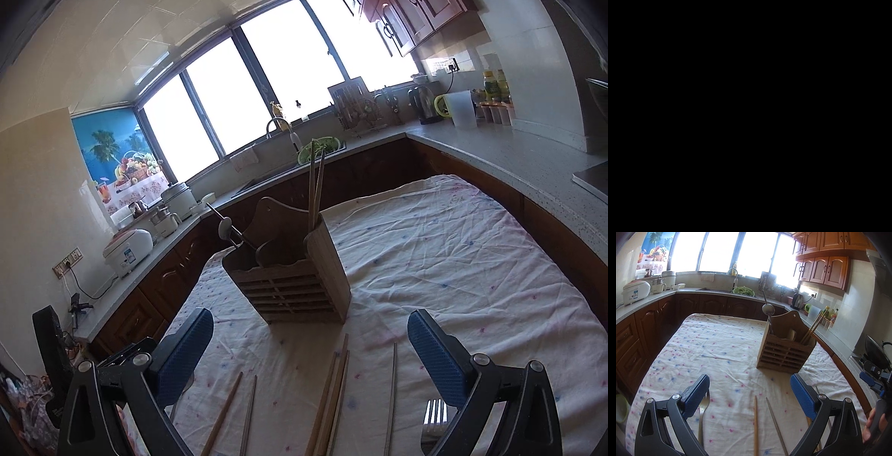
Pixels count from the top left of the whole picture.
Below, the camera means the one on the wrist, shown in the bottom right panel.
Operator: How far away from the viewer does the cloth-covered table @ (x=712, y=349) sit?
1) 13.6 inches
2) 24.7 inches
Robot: 1
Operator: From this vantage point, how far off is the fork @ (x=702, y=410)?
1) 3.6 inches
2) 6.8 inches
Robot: 2
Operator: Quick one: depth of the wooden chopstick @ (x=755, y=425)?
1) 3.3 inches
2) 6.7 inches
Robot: 2
